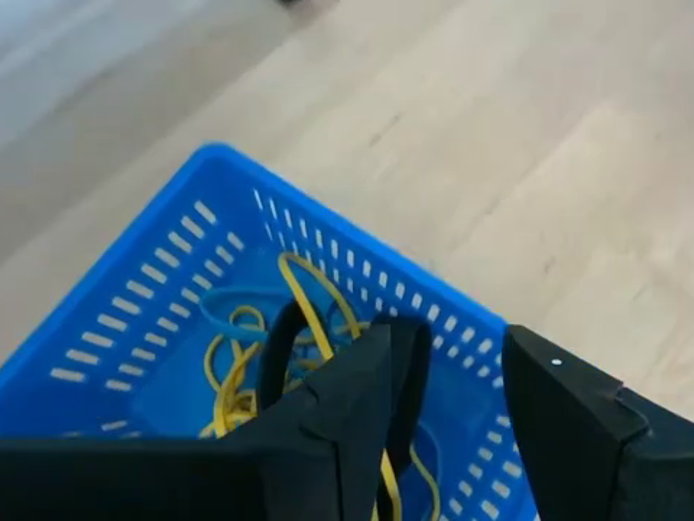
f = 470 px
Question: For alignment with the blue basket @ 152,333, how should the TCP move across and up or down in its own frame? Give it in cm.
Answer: 10.6 cm to the left / 3.1 cm down

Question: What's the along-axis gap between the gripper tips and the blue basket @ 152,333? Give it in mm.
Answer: 63 mm

